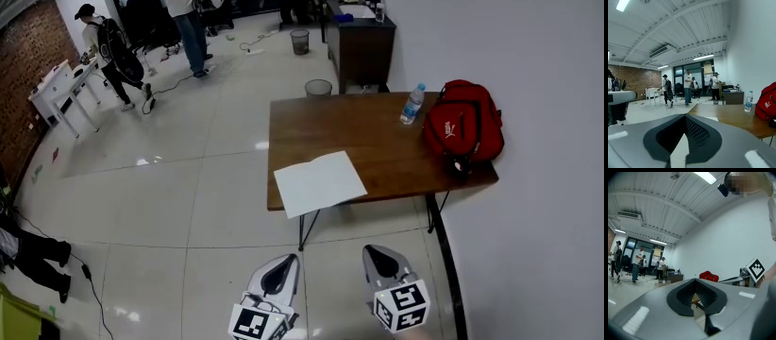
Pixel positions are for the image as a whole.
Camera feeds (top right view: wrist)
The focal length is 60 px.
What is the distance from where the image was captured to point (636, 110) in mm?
2122

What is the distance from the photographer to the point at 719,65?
3.830 metres

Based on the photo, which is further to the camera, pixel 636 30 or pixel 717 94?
pixel 717 94

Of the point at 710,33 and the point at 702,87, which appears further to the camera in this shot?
the point at 702,87

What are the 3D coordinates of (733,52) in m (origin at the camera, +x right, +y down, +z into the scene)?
(1.444, -1.086, 1.932)

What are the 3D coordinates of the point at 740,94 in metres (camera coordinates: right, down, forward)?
(1.235, 0.256, 1.469)

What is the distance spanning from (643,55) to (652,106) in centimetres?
293.6

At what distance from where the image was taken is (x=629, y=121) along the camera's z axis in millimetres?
1290

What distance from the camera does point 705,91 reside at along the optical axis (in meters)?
4.438

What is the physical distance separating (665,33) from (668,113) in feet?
9.558

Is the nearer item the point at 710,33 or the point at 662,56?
the point at 710,33

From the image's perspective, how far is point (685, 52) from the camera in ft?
11.501

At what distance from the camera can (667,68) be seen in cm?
528.3

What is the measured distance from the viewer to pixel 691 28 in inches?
71.07

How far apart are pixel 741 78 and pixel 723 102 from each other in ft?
4.367

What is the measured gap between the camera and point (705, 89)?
445.0 centimetres

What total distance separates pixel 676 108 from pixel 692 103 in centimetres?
85.3
